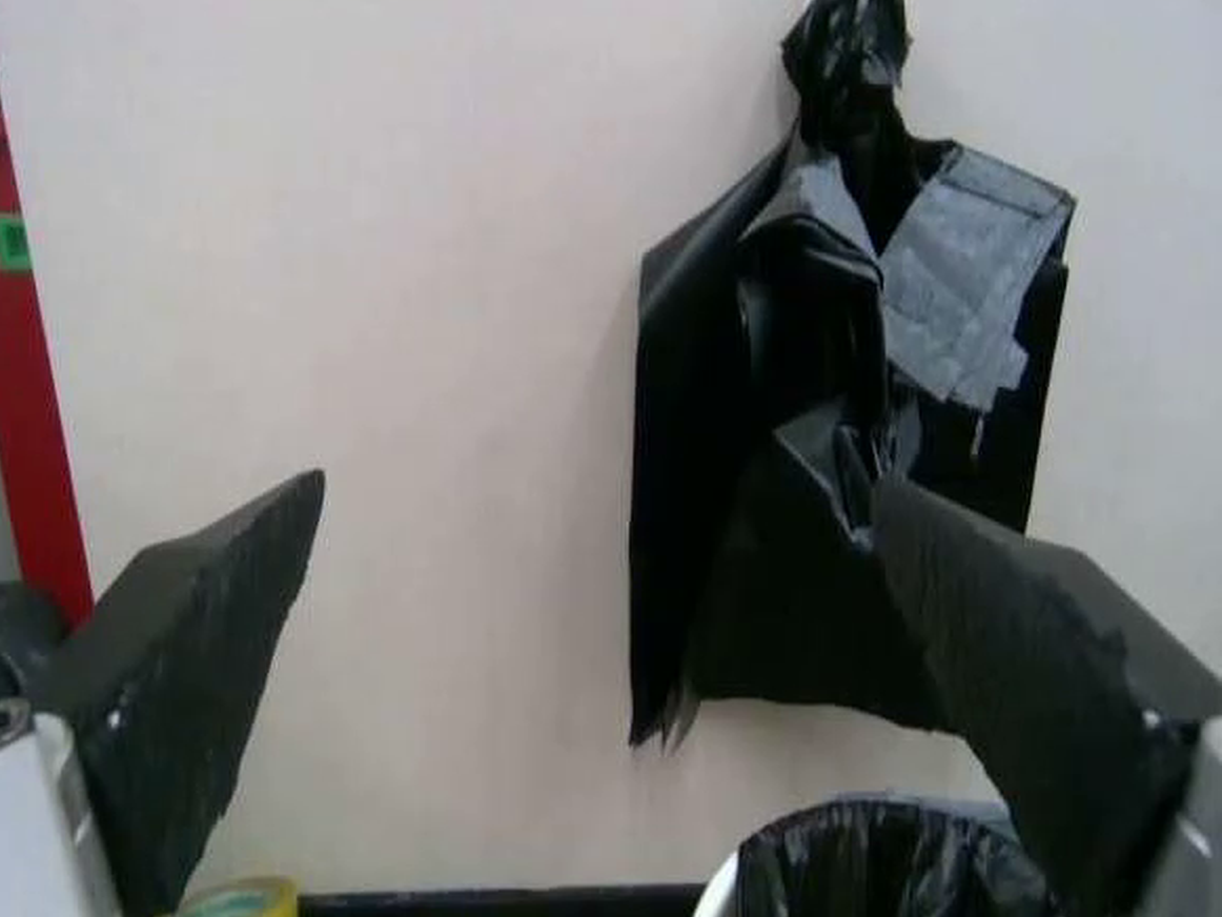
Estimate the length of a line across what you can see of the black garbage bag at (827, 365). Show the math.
Real span ≈ 27.4 cm
Edge pixels: (637, 358), (1049, 375)
Apparent span = √((1049 - 637)² + (375 - 358)²) = 412 px
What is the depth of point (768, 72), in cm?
48.6
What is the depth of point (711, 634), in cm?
49.7
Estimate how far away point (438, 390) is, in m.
0.527
